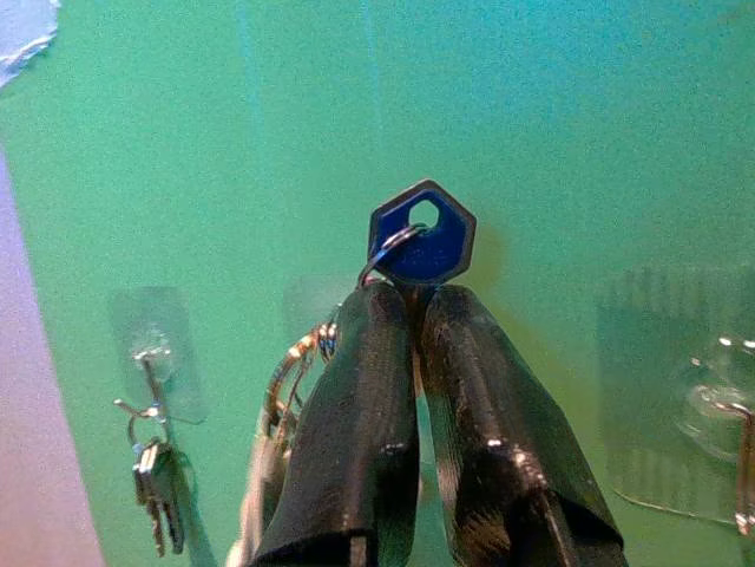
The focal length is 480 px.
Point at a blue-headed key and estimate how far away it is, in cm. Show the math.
Position in the image: (424, 233)
Opposite edges: (376, 267), (467, 210)
Apparent size = √((467 - 376)² + (267 - 210)²) = 107 px
Real size ≈ 2.2 cm
Depth = focal length · real size / apparent size = 480 · 2.2 / 107 = 9.9 cm
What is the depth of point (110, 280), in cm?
20.4
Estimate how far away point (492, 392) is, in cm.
6.5
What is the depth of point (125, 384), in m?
0.213
